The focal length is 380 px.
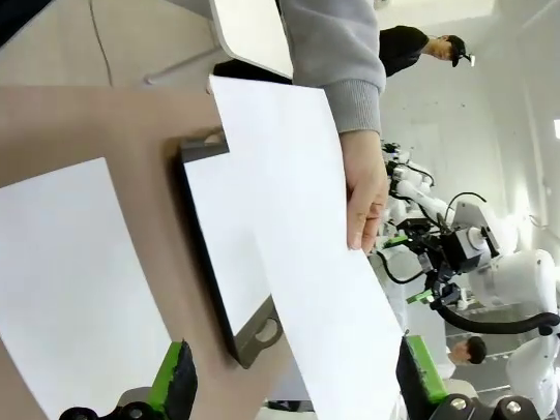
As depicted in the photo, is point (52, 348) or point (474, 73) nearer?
point (52, 348)

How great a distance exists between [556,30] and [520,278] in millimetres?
3011

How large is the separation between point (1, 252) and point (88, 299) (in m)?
0.11

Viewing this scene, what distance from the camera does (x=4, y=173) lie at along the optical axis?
0.918ft

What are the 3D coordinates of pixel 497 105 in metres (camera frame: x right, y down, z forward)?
(2.780, -1.389, 4.135)

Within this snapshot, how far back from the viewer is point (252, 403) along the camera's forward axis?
2.035ft

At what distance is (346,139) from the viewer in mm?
350

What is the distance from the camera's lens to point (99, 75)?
1.58m

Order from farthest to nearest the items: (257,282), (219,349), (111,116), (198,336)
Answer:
1. (257,282)
2. (219,349)
3. (198,336)
4. (111,116)

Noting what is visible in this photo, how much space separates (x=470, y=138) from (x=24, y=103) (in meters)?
5.18

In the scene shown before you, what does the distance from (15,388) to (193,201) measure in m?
0.36

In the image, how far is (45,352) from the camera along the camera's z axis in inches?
11.19

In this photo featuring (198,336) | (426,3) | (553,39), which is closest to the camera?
(198,336)

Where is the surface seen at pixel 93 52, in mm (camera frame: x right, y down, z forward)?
(-898, -771, 1546)

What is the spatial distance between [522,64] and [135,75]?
362.9 cm

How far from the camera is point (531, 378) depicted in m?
0.58

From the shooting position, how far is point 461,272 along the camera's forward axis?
1.876 ft

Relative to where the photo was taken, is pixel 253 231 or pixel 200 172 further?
pixel 253 231

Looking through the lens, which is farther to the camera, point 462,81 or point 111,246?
point 462,81

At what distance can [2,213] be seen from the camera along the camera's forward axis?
273 millimetres

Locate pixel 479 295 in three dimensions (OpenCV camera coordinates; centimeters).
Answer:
(39.7, 16.6, 65.7)

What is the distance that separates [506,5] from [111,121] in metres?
4.23

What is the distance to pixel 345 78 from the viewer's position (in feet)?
1.12
